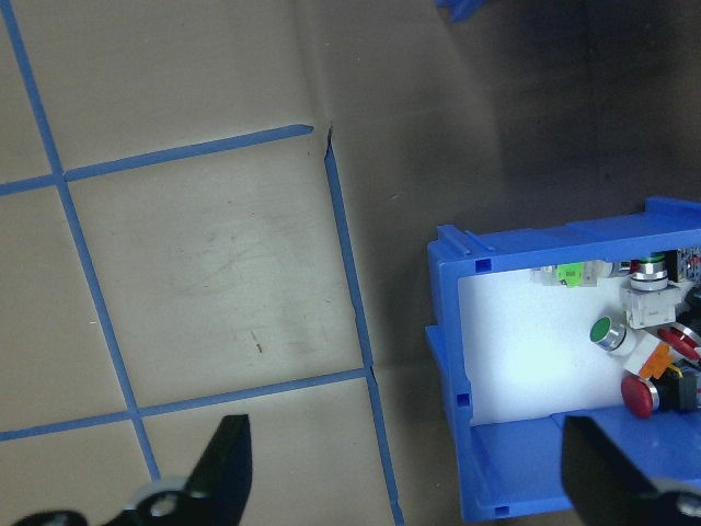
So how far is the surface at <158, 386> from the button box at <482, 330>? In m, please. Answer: About 0.321 m.
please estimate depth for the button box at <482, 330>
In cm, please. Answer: 47.2 cm, roughly.
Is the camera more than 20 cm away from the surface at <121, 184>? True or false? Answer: True
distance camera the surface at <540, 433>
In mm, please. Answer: That's 461 mm.
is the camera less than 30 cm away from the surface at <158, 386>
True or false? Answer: False
